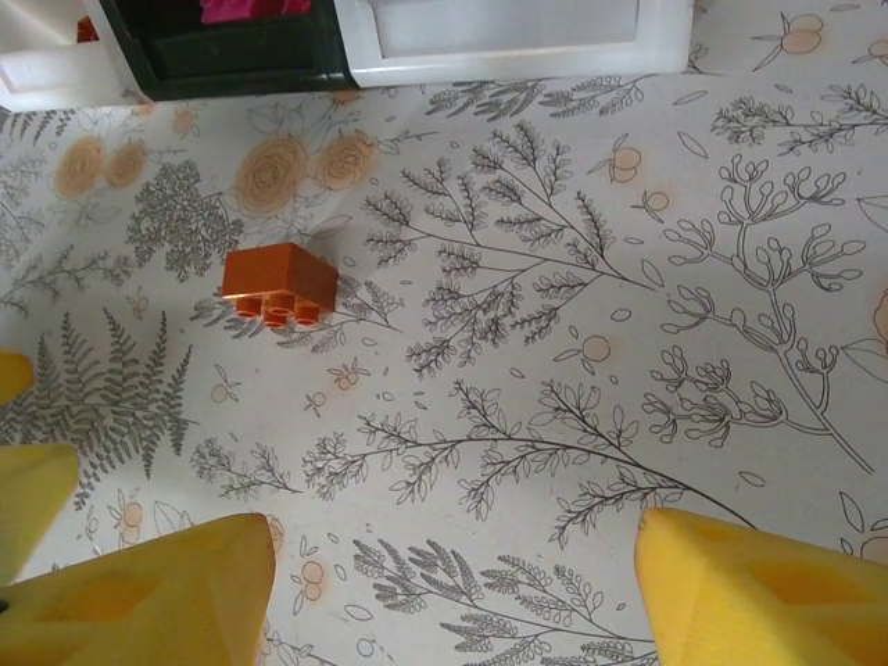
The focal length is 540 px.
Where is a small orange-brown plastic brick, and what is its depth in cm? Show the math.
Location: (275, 283)
Edges: (222, 285), (336, 285)
Span in pixels = 336 - 222 = 114 px
Real span ≈ 4.3 cm
Distance from the camera = focal length · real span / span in pixels = 540 · 4.3 / 114 = 20.4 cm
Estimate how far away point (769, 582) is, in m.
0.07
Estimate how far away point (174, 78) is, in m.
0.24
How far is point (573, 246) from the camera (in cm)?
19.2
